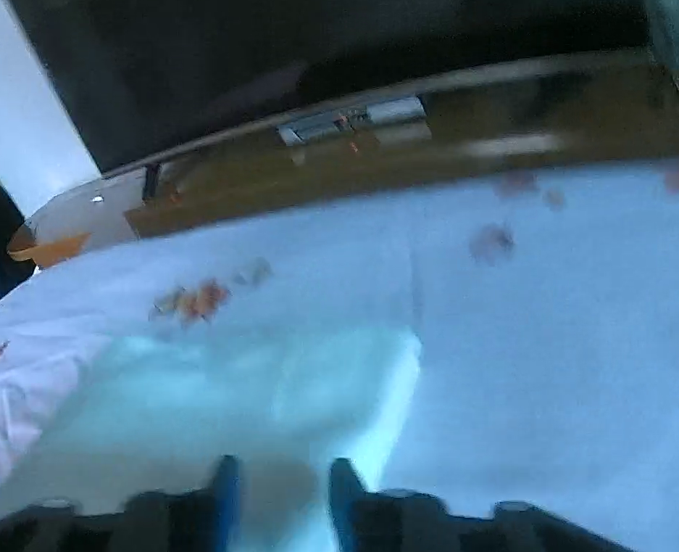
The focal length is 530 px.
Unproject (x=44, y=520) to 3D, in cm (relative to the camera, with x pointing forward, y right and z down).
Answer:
(7.5, -4.9, 4.0)

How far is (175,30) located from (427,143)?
1.696 feet

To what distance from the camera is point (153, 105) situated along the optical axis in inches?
41.45

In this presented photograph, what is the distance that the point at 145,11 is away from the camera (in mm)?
915

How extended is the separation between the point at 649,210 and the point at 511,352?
16.3 centimetres

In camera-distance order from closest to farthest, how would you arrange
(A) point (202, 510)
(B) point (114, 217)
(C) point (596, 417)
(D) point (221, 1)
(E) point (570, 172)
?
(A) point (202, 510)
(C) point (596, 417)
(E) point (570, 172)
(D) point (221, 1)
(B) point (114, 217)

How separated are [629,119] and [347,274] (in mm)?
547

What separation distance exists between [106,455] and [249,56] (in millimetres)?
842

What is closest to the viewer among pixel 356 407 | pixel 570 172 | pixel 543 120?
pixel 356 407

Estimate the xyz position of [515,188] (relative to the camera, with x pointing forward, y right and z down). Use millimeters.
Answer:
(404, 136, -69)

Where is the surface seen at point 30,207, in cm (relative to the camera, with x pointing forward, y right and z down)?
(183.4, -116.4, -29.4)

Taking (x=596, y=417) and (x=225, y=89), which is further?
(x=225, y=89)

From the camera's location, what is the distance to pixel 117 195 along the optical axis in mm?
1279

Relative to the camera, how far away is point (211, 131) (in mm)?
1051

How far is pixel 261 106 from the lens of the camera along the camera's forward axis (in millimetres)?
978

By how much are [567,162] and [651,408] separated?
56.2 centimetres

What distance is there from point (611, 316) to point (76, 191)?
166.4 centimetres

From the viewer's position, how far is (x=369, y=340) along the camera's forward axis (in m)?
0.266

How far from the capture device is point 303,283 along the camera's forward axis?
0.380 metres

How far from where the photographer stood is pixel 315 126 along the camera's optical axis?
3.200 ft

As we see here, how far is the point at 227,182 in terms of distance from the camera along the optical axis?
1037 millimetres

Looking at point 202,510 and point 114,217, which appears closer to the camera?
point 202,510

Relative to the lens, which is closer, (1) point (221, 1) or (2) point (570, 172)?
(2) point (570, 172)
